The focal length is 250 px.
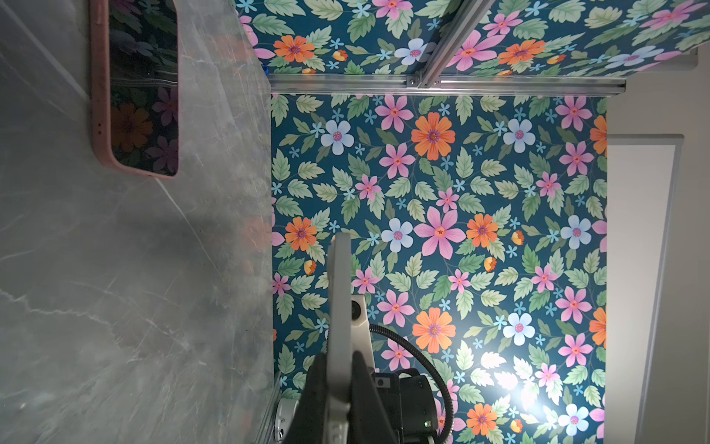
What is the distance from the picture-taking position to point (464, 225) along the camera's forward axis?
68.1 centimetres

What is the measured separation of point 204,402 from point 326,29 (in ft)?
1.949

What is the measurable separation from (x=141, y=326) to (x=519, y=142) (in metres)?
0.855

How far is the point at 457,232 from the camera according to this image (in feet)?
2.236

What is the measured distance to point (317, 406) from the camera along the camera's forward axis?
66 mm

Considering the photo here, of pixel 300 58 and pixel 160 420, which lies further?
pixel 300 58

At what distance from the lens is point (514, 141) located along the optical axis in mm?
675

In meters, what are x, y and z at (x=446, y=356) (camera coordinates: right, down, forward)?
(0.297, 0.347, 0.697)

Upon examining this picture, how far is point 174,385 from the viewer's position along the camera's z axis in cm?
23.9

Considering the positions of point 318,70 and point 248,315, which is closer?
point 248,315

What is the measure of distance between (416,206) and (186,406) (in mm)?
601

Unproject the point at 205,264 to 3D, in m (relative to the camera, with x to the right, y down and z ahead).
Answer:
(-0.162, 0.044, 0.297)

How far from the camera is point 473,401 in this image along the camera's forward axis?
2.304 feet

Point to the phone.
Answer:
(341,308)

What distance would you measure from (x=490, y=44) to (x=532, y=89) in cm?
23.6

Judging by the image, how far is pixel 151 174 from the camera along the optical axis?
197 millimetres

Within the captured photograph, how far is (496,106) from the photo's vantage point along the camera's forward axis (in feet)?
2.197

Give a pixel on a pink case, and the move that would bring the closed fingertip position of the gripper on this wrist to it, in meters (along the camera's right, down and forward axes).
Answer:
(141, 87), offset (-0.150, -0.149, 0.094)

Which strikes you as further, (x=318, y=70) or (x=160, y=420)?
(x=318, y=70)
